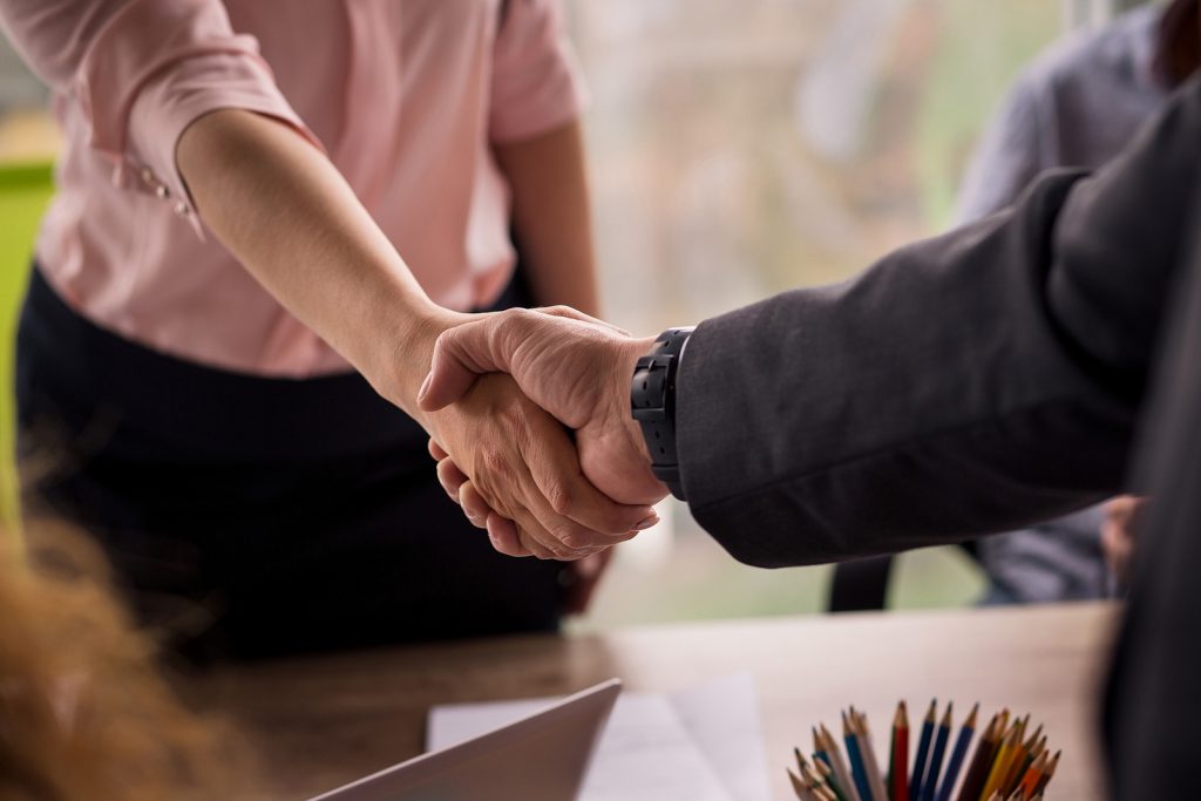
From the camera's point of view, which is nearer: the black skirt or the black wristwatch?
The black wristwatch.
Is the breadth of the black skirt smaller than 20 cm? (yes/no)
No.
